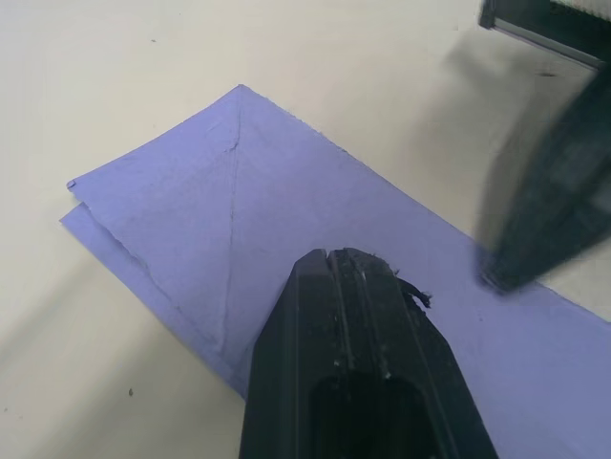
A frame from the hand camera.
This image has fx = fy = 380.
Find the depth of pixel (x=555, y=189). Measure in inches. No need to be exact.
3 inches
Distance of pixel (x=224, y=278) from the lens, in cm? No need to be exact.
10 centimeters
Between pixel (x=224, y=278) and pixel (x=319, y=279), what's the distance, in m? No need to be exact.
0.03 meters
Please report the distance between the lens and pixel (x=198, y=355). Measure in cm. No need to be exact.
9 centimeters
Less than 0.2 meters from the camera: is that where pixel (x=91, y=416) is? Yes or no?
yes
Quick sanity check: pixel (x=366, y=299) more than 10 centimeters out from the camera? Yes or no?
no
